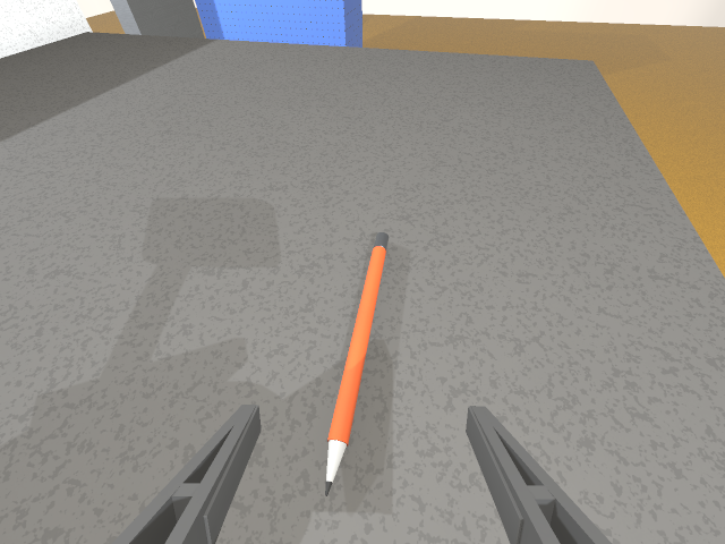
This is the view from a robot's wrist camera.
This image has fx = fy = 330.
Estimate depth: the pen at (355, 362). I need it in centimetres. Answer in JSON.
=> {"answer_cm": 15.5}
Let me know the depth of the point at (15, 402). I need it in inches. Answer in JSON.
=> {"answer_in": 6.1}
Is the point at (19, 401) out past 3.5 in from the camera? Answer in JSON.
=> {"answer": true}
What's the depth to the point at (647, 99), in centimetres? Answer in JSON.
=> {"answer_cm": 200.8}
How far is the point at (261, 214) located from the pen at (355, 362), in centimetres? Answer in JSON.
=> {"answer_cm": 14.5}
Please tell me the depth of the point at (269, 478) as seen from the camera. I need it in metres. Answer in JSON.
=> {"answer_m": 0.132}
